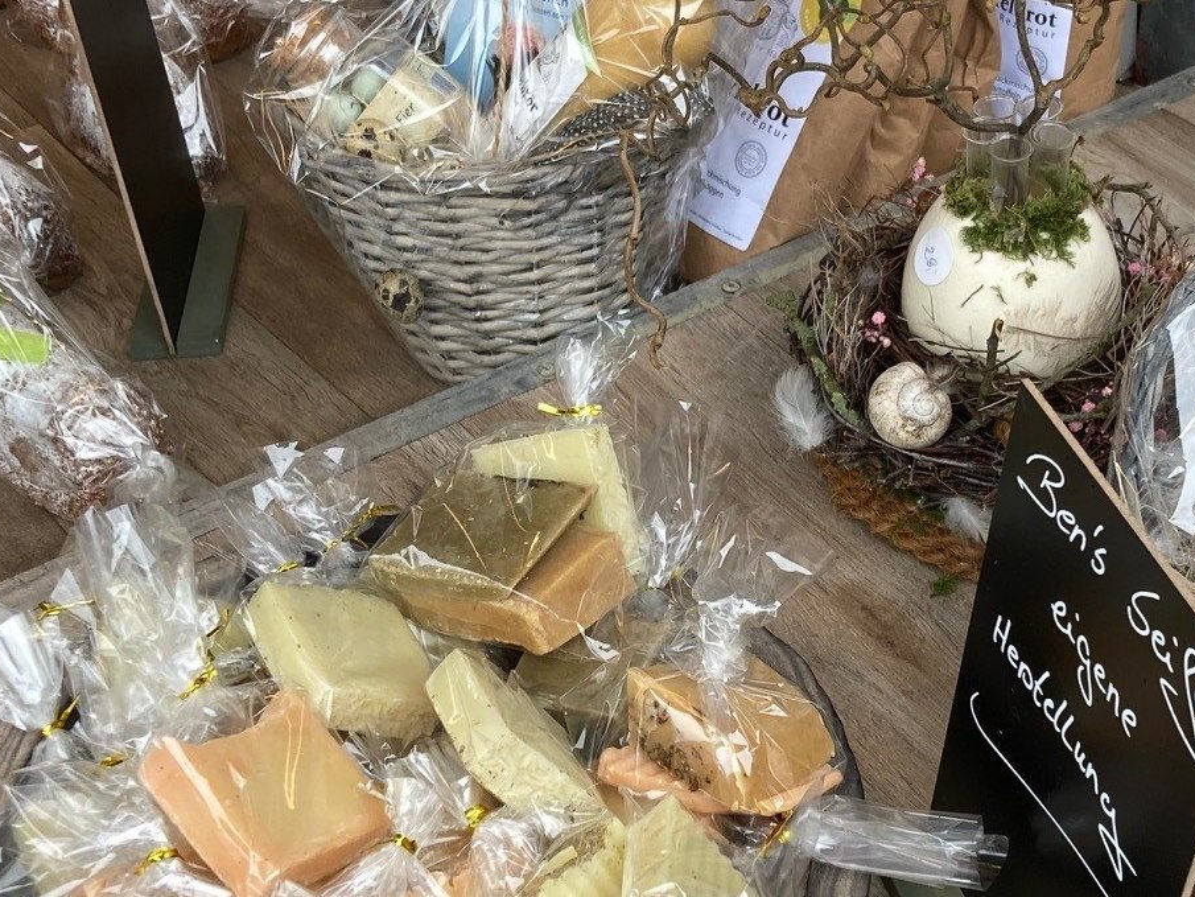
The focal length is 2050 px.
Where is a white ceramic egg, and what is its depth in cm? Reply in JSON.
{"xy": [1012, 299], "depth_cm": 111.8}
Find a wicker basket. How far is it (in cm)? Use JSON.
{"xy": [498, 249], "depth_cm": 126.5}
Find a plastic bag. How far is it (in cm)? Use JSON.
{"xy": [11, 362], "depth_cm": 129.8}
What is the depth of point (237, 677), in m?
1.000
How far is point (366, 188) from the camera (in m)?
1.237
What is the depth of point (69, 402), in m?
1.298
